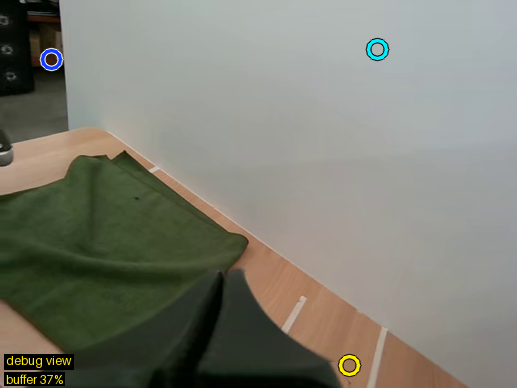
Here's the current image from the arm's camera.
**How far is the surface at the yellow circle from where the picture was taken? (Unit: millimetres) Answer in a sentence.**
Relative to the camera, the surface at the yellow circle sits at a depth of 526 millimetres.

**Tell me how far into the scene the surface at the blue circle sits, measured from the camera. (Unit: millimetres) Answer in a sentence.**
The surface at the blue circle is at a depth of 2215 millimetres.

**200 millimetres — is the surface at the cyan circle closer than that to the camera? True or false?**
False.

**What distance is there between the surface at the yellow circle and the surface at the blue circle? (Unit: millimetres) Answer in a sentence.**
As the crow flies, the surface at the yellow circle to the surface at the blue circle is 2683 millimetres.

